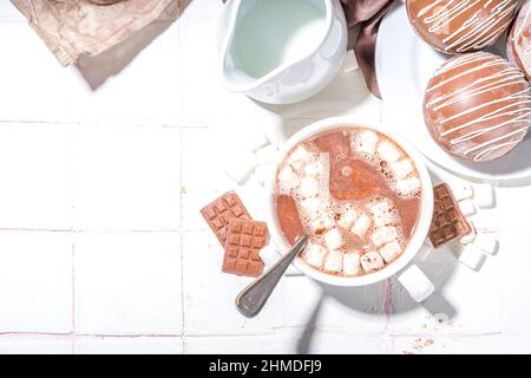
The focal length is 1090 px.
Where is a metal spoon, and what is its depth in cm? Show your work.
Position in the image: (267, 284)
Edge pixels: (241, 312), (306, 236)
Size in the image = √((306 − 241)² + (312 − 236)²) = 100 px
True size ≈ 6.6 cm
Depth = focal length × true size ÷ size in the image = 1090 × 6.6 ÷ 100 = 71.9 cm
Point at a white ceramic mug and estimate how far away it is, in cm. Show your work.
Position in the image: (412, 248)
Edge pixels: (284, 144), (433, 288)
Size in the image = √((433 − 284)² + (288 − 144)²) = 207 px
True size ≈ 13.8 cm
Depth = focal length × true size ÷ size in the image = 1090 × 13.8 ÷ 207 = 72.7 cm
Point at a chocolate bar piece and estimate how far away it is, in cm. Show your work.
Position in the image: (446, 217)
Edge pixels: (444, 184), (448, 241)
Size in the image = √((448 − 444)² + (241 − 184)²) = 57 px
True size ≈ 4.0 cm
Depth = focal length × true size ÷ size in the image = 1090 × 4.0 ÷ 57 = 76.5 cm
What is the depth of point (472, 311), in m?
0.787
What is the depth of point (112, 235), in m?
0.793
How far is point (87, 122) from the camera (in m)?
0.791
